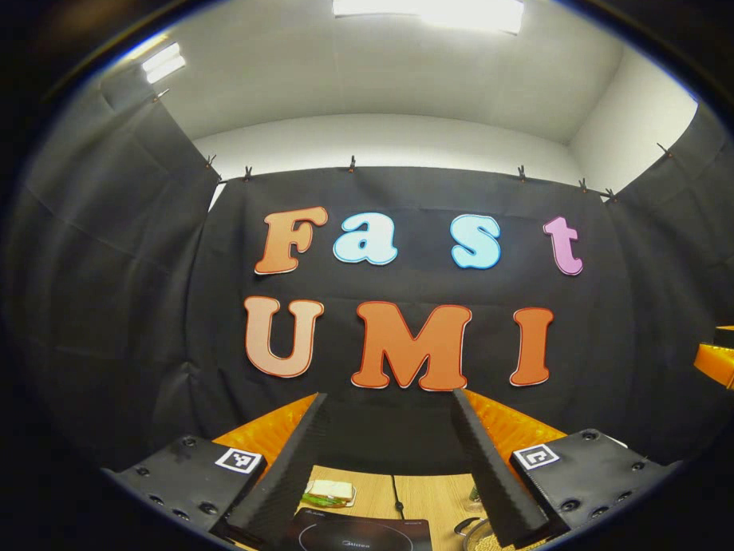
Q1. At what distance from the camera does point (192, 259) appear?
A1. 35.8 inches

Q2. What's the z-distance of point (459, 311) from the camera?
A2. 30.7 inches

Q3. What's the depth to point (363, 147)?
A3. 70.5 inches

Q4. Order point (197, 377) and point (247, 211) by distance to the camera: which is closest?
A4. point (197, 377)

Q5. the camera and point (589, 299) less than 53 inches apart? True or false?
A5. true

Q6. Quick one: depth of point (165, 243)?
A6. 29.2 inches

